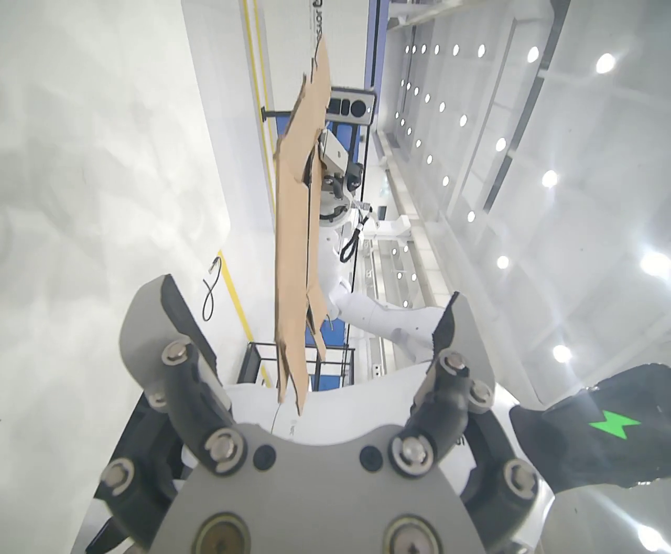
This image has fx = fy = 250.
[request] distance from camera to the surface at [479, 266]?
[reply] 4.97 m or so.
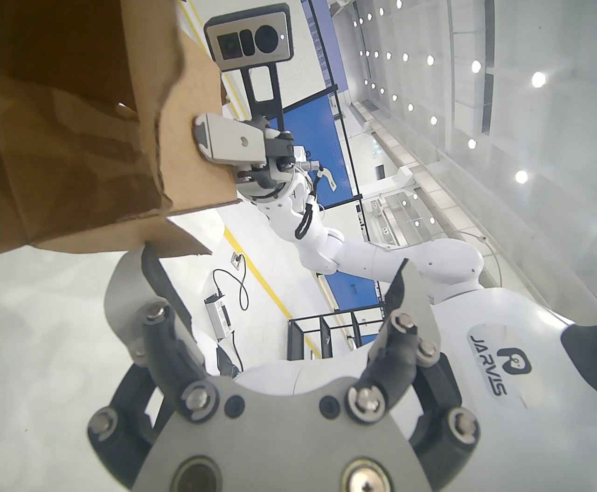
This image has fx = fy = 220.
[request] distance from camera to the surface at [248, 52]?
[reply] 0.17 m or so.
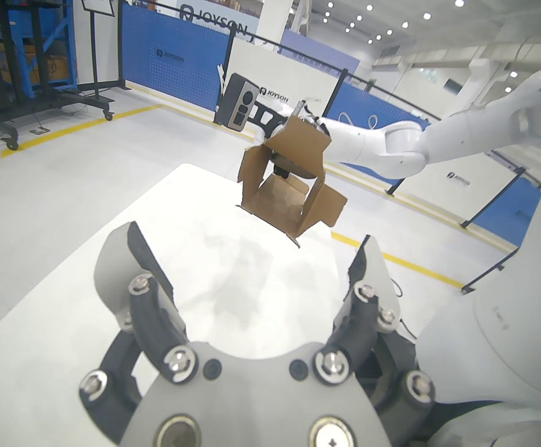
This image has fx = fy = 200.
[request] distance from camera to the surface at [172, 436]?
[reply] 0.05 m or so.
